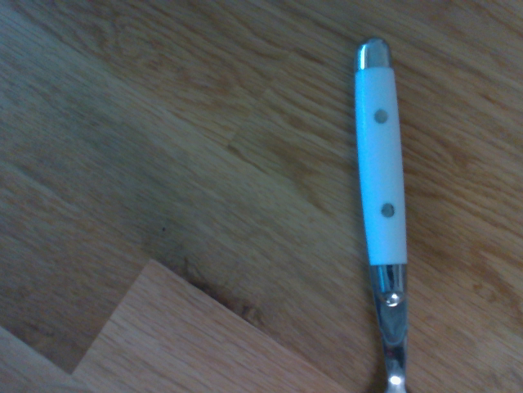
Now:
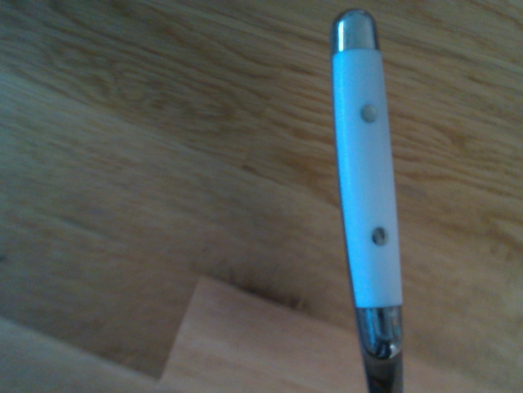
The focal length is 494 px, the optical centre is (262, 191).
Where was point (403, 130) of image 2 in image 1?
[403, 140]
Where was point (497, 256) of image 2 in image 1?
[479, 292]
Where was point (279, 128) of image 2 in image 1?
[272, 113]
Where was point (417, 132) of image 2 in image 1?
[418, 144]
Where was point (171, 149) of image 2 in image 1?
[152, 114]
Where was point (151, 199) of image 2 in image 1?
[121, 164]
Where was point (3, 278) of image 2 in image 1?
out of view
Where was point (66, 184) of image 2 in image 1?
[33, 131]
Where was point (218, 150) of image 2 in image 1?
[203, 125]
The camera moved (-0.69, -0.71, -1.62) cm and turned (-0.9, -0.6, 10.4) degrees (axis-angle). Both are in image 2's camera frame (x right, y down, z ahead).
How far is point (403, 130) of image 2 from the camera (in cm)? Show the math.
Match in image 1: (403, 140)
Lens distortion: small
Without the rotation = (403, 140) rotated by (0.9, 0.6, -10.4) degrees = (397, 107)
Parallax in y = 107 - 130 = -23 px
Pixels from centre = 107 - 191 = -84 px
Depth = (focal length · move down - pixels from centre · move ahead) / parallax = (494 · (-0.71) - (-84) · (-1.62)) / (-23) = (-350.74 - 136.08) / (-23) = -486.82 / (-23) = 21.2 cm
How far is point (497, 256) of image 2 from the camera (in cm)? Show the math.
Match in image 1: (479, 292)
Lens distortion: small
Without the rotation = (479, 292) rotated by (0.9, 0.6, -10.4) degrees = (499, 243)
Parallax in y = 243 - 256 = -13 px
Pixels from centre = 243 - 191 = 52 px
Depth = (focal length · move down - pixels from centre · move ahead) / parallax = (494 · (-0.71) - 52 · (-1.62)) / (-13) = (-350.74 - (-84.24)) / (-13) = -266.5 / (-13) = 20.5 cm
